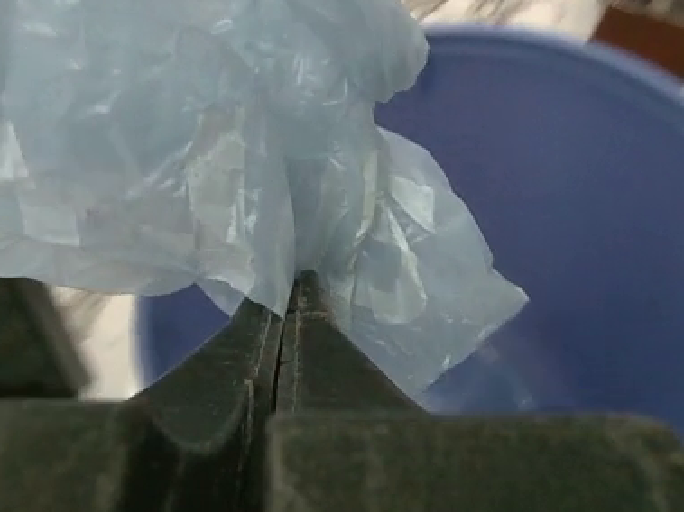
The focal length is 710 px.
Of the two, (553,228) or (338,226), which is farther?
(553,228)

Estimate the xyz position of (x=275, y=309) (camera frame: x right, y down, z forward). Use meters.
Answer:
(-0.011, 0.009, 0.120)

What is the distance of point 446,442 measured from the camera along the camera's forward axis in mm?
34

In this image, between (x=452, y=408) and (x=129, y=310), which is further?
(x=129, y=310)

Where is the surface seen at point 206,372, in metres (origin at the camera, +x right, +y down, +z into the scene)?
(-0.018, 0.015, 0.092)

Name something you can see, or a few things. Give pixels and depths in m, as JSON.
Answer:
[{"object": "trash bag", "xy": [65, 29], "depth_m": 0.135}, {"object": "open trash bin", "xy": [641, 301], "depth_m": 0.342}]

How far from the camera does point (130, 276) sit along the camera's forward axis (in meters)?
0.141

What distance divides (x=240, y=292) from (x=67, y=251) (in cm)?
4.2

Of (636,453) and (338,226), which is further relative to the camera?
(338,226)

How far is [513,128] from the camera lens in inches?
13.55

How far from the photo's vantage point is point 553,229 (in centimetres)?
38.5

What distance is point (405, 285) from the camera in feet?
0.481

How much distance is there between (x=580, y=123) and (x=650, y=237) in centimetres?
6.0

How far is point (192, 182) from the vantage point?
0.133 meters

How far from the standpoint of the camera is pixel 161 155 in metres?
0.135

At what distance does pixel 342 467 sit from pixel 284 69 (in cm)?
11.8

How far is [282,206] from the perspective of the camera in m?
0.133

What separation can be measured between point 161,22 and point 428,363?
8.8cm
